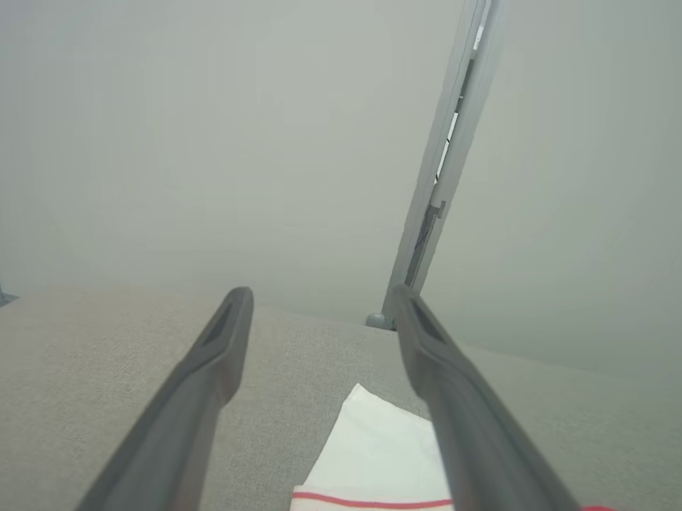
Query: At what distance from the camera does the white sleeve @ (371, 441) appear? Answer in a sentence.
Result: The depth of the white sleeve @ (371, 441) is 28.3 cm.
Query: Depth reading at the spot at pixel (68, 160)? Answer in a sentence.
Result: The estimated depth of the spot at pixel (68, 160) from the camera is 65.7 cm.
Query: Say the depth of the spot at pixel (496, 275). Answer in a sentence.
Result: The z-distance from the camera to the spot at pixel (496, 275) is 70.3 cm.
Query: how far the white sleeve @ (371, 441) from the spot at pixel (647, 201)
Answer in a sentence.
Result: In the real scene, the white sleeve @ (371, 441) and the spot at pixel (647, 201) are separated by 67.0 cm, point to point.
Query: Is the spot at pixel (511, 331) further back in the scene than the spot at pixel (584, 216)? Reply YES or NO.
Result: YES
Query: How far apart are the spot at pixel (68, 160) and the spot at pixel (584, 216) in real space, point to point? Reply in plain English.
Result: Straight-line distance, the spot at pixel (68, 160) to the spot at pixel (584, 216): 99.1 cm.
